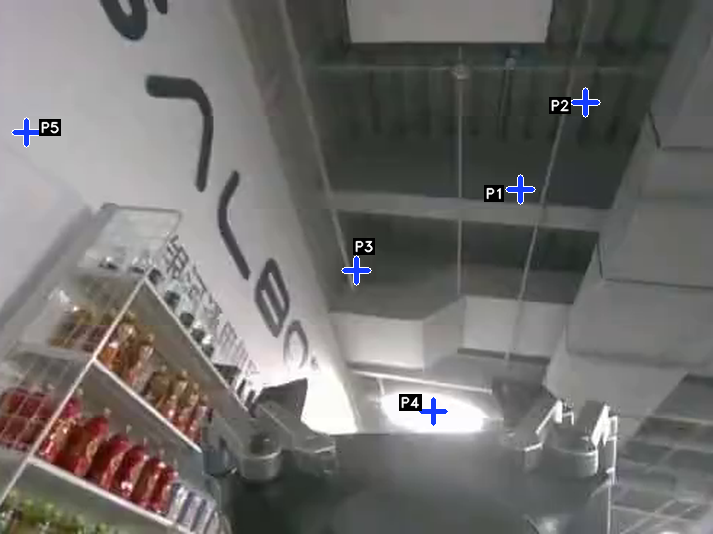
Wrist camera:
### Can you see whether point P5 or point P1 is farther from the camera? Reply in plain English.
Of point P5 and point P1, the more distant from the viewpoint is point P1.

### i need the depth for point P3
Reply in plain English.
Seen from the camera, point P3 lies at a depth of 5.92 m.

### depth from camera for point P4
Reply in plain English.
In camera coordinates, point P4 has a depth of 7.78 m.

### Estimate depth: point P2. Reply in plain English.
The camera is separated from point P2 by 4.01 m.

